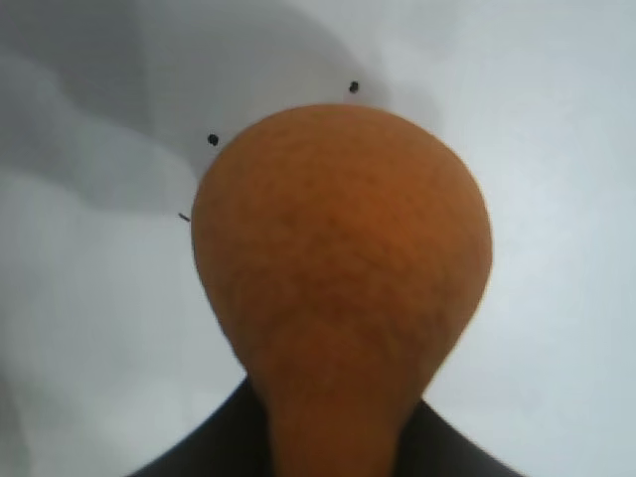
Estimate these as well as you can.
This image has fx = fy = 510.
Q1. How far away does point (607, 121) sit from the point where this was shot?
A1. 232 millimetres

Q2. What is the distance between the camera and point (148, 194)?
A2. 253 millimetres

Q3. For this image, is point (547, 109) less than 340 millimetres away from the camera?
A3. Yes

